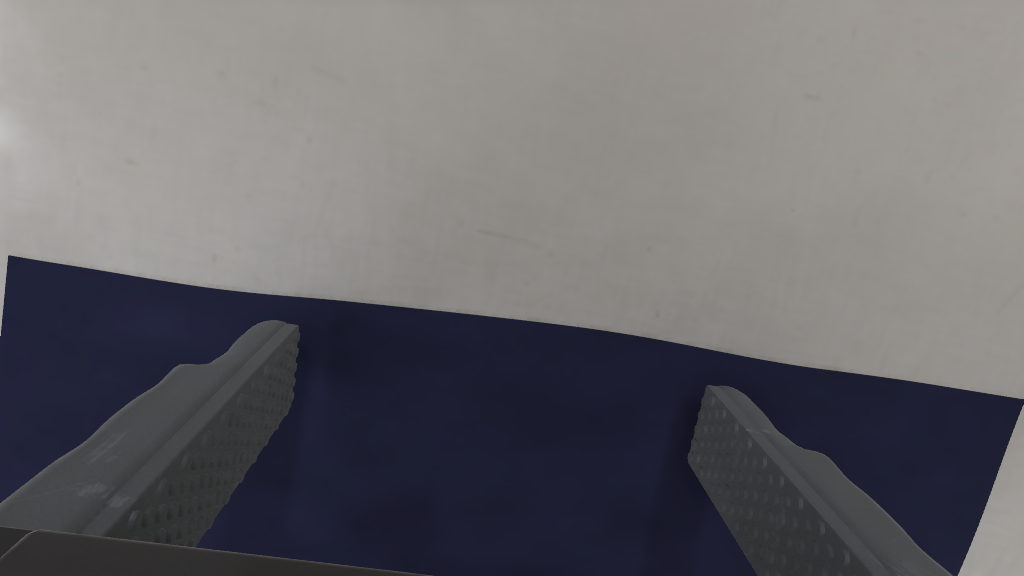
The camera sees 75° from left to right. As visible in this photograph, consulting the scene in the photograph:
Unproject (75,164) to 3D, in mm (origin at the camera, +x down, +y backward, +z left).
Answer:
(-34, -183, 120)

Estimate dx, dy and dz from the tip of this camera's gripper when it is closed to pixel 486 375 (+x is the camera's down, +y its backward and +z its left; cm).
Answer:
(-0.3, -1.7, 0.5)

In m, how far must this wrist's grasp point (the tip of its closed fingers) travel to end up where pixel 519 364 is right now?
0.019

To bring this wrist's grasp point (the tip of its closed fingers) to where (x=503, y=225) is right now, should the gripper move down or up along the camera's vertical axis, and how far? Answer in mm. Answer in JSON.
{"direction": "up", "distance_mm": 47}

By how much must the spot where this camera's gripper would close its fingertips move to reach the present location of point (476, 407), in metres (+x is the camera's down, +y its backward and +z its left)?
(0.007, -0.020, 0.008)

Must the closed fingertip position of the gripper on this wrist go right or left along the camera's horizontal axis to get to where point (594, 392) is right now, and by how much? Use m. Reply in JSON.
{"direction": "right", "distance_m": 0.028}

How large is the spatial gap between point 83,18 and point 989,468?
0.297 m

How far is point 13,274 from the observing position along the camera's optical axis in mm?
189

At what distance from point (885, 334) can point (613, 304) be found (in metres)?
0.084

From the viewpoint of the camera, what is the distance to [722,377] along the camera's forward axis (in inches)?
8.00

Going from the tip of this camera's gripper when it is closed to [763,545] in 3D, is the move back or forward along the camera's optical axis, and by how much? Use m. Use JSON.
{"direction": "back", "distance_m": 0.042}

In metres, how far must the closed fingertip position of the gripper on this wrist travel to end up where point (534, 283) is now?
0.034

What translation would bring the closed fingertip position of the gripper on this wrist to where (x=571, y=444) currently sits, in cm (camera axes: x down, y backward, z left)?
(1.9, -2.4, -2.1)

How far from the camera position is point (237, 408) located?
133mm

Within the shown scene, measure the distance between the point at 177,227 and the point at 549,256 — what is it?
0.106 m

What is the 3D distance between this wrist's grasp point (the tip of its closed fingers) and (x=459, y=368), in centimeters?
2.2

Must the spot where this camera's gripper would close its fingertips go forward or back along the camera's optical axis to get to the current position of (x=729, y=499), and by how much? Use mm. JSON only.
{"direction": "back", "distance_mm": 23}

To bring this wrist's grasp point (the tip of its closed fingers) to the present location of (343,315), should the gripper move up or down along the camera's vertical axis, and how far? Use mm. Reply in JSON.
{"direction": "up", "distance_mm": 21}

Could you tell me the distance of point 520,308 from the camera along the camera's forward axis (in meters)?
0.197

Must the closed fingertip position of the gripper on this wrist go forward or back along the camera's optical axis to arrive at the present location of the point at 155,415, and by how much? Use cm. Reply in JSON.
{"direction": "back", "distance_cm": 6.8}
